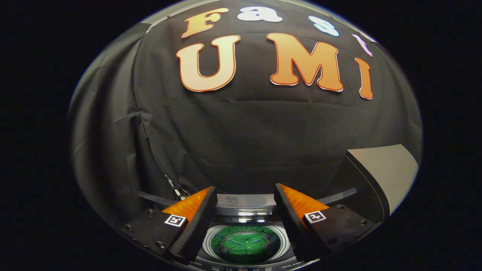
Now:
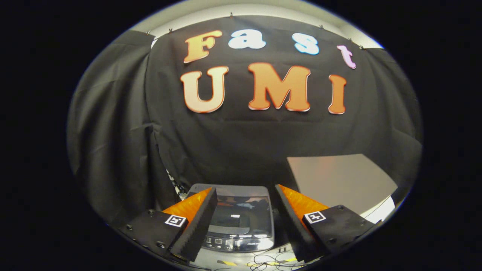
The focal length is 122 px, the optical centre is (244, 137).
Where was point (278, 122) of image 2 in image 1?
[309, 103]
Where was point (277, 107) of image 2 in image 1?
[307, 83]
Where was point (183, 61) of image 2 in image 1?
[181, 36]
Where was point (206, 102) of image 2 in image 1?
[210, 77]
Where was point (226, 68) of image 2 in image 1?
[237, 37]
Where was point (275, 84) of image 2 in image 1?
[303, 57]
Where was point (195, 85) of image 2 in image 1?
[195, 58]
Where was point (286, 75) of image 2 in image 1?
[314, 49]
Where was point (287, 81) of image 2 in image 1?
[316, 55]
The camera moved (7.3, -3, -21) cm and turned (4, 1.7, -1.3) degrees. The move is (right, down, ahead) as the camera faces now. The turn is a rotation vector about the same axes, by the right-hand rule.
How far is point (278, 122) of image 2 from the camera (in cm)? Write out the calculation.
Match in image 1: (309, 103)
Lens distortion: too large to triangulate
Depth ≈ 69.4 cm
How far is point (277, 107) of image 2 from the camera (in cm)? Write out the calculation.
Match in image 1: (307, 83)
Lens distortion: too large to triangulate
Depth ≈ 66.0 cm
